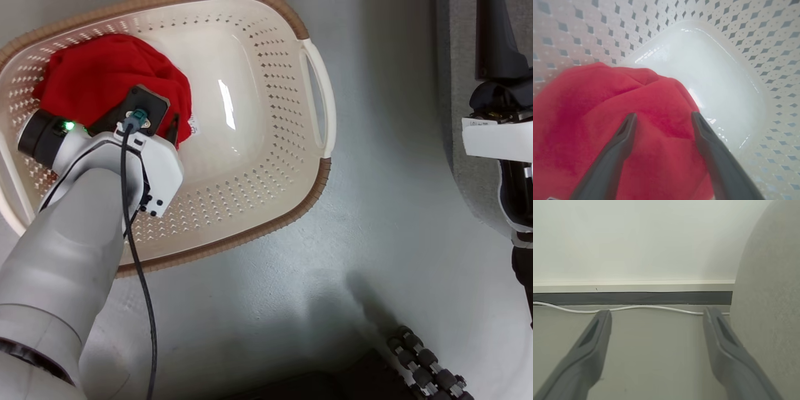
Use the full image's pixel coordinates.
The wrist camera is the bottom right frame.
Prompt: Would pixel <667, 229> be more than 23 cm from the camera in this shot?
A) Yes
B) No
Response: A

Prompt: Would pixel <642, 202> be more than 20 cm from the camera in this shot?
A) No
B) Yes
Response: B

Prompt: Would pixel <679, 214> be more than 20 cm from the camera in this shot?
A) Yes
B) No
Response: A

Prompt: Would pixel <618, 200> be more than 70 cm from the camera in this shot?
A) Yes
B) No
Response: B

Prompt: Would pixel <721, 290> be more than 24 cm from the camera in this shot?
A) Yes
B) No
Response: A

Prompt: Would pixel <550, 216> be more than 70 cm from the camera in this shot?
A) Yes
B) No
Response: B

